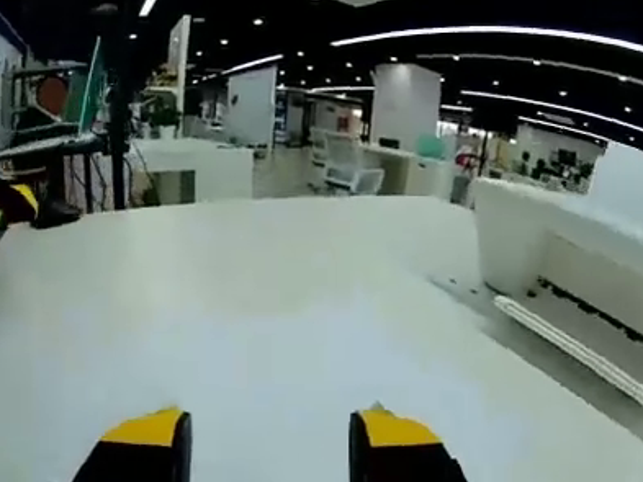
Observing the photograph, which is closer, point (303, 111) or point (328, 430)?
point (328, 430)

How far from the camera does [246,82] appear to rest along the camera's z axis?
269.8cm

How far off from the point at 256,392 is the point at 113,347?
0.422 ft

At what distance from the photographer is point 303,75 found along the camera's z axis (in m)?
5.463

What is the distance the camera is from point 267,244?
1.699ft

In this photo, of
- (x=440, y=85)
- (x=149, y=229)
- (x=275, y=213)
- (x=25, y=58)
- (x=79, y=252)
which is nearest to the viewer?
(x=79, y=252)

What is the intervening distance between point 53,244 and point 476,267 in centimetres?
68.7

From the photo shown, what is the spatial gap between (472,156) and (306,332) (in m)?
4.157

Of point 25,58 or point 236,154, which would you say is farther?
point 25,58

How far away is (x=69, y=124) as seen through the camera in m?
1.207

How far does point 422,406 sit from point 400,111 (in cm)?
625.4

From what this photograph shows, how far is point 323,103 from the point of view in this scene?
538.6 cm

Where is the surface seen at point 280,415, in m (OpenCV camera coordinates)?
(-0.025, 0.117, 0.209)

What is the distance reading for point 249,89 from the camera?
265.8cm

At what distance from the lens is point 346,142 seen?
139.40 inches

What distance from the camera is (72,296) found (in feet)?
0.967

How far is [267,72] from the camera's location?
7.937 ft

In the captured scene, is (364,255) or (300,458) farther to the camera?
(364,255)

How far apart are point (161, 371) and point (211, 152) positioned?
77.95 inches

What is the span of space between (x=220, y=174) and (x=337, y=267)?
1.784 metres

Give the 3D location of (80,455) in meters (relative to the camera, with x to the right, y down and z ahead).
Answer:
(-0.137, 0.128, 0.137)

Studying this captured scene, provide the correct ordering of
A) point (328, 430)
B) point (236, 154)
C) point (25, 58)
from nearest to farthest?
point (328, 430) → point (236, 154) → point (25, 58)

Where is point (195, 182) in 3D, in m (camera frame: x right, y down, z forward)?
(-0.774, -0.375, 2.023)
